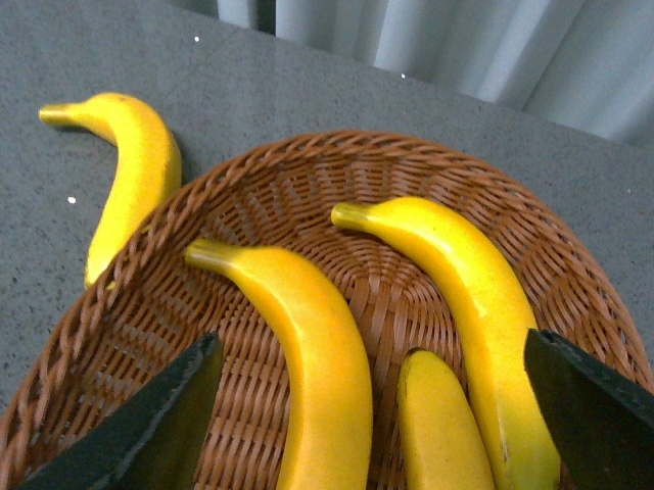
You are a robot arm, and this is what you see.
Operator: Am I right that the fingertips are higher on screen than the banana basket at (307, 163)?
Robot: no
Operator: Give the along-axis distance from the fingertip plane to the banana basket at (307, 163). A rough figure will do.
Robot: 17cm
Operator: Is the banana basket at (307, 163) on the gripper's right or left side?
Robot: left
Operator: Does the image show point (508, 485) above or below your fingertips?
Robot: below
